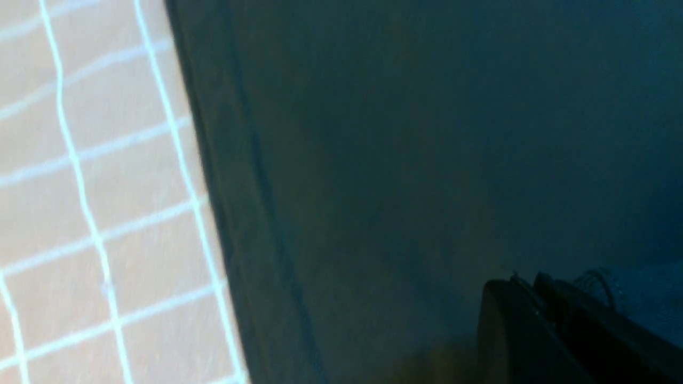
[INFO] the spot at x=564, y=228 camera distance (cm): 20.4
[INFO] the spot at x=404, y=120 distance to camera (cm): 21.7
[INFO] front-most of the spot at x=139, y=45, the spot at x=631, y=335: spot at x=631, y=335
[INFO] the spot at x=55, y=127–the spot at x=631, y=335 distance (cm): 25.1
[INFO] sensor-to-spot at x=201, y=65 distance (cm): 23.1
[INFO] straight-line distance the spot at x=276, y=324 to the spot at x=404, y=120 (cm): 10.6
[INFO] the spot at x=276, y=324 distance from lens (cm): 20.9
